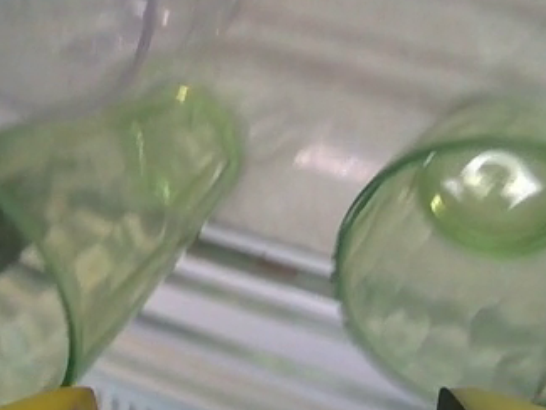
Who's farther from the camera here, the surface at [498, 5] or the surface at [34, 350]? Reply in plain English. Answer: It's the surface at [498, 5].
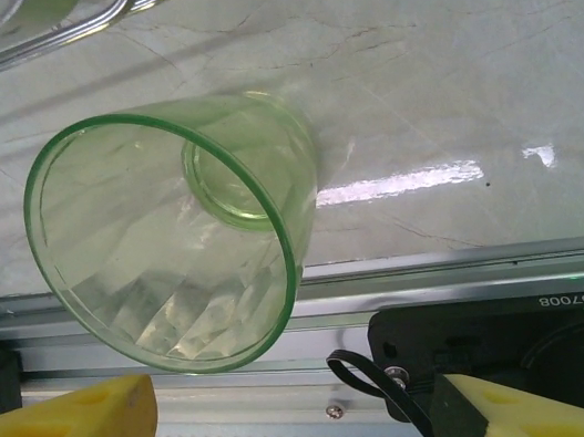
Who's farther from the camera here, the surface at [374, 302] or the surface at [577, 394]? Reply in plain English. Answer: It's the surface at [374, 302].
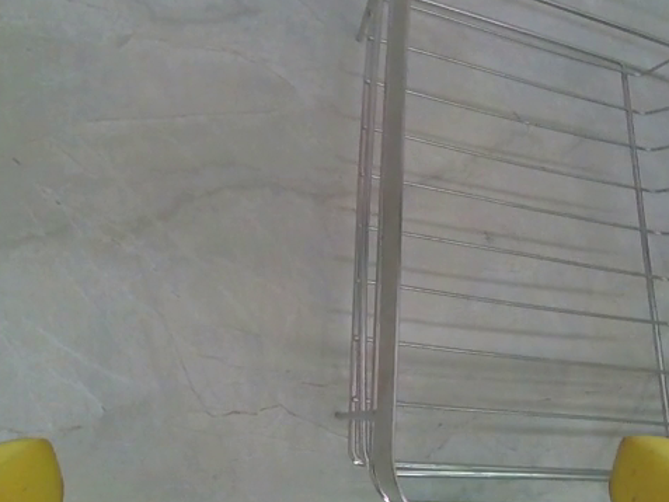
Who's farther from the camera here, the surface at [107, 267] or the surface at [565, 426]? Reply in plain English. Answer: It's the surface at [565, 426].
